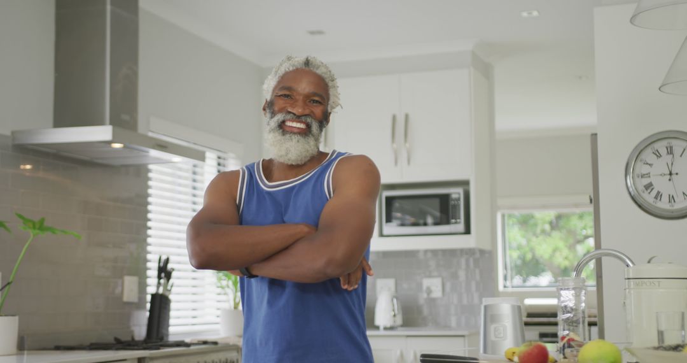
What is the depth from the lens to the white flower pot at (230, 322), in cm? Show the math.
Opposite edges: (231, 308), (231, 337)
Physical size parallel to the image plane ≈ 15.9 cm
Apparent size = 337 - 308 = 29 px
Focal length ≈ 840 px
Distance from the camera = focal length · physical size / apparent size = 840 · 15.9 / 29 = 460.6 cm
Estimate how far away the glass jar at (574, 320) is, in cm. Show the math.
Opposite edges: (572, 277), (575, 362)
Physical size parallel to the image plane ≈ 20.3 cm
Apparent size = √((575 - 572)² + (362 - 277)²) = 85 px
Distance from the camera = focal length · physical size / apparent size = 840 · 20.3 / 85 = 200.6 cm
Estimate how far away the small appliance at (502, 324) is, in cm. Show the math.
Opposite edges: (502, 297), (502, 358)
Physical size parallel to the image plane ≈ 15.6 cm
Apparent size = 358 - 297 = 61 px
Distance from the camera = focal length · physical size / apparent size = 840 · 15.6 / 61 = 214.8 cm
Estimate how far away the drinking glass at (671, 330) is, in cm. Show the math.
Opposite edges: (671, 310), (671, 345)
Physical size parallel to the image plane ≈ 7.3 cm
Apparent size = 345 - 310 = 35 px
Distance from the camera = focal length · physical size / apparent size = 840 · 7.3 / 35 = 175.2 cm
